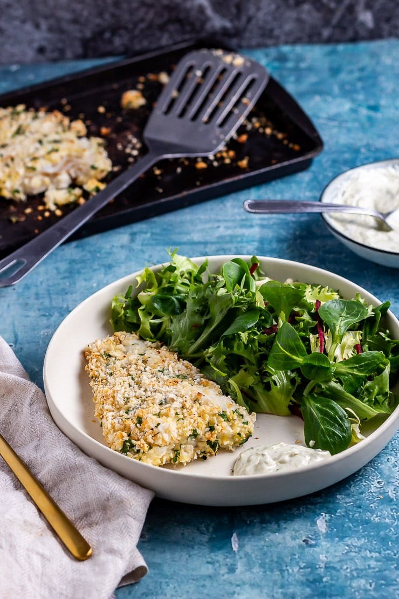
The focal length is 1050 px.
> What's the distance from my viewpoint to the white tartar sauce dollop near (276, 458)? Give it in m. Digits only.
0.656
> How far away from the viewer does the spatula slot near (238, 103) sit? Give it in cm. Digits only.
103.9
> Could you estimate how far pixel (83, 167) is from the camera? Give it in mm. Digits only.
936
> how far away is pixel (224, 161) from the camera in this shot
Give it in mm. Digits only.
962
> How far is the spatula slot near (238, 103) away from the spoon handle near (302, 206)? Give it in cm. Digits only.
23.6
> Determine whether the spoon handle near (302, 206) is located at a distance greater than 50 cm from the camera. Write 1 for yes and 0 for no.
1
